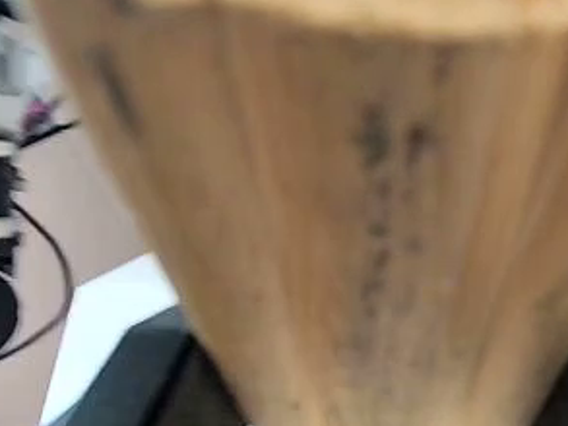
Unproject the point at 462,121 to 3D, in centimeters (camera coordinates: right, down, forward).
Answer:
(1.6, -0.8, 5.2)

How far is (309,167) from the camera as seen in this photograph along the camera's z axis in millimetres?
56

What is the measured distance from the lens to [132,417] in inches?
2.40

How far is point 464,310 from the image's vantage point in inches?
2.32

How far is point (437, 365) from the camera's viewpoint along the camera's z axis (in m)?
0.063

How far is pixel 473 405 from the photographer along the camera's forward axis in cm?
7.0

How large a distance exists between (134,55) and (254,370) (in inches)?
1.43

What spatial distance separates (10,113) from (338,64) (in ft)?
1.277

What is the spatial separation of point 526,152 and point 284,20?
0.080ft

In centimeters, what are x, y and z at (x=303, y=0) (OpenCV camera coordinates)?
(0.2, -1.7, 5.0)

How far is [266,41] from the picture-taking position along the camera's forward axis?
0.167 ft

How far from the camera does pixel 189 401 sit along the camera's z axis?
6.6 centimetres

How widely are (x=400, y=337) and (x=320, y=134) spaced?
0.076ft

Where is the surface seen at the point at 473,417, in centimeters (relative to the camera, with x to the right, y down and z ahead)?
(2.5, 2.6, 7.2)

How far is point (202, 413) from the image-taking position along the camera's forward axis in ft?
0.225

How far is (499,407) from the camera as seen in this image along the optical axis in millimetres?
71
